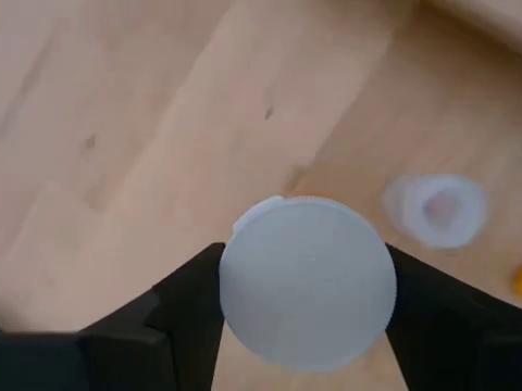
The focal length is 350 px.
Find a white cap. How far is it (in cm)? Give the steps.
Pixel: (308, 275)
Opposite edges: (221, 284), (395, 284)
Size in the image = 395 - 221 = 174 px
Real size: about 4.2 cm
Depth = focal length * real size / size in the image = 350 * 4.2 / 174 = 8.4 cm
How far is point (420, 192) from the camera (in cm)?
15.5
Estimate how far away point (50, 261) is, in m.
0.240
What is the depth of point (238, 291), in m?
0.087
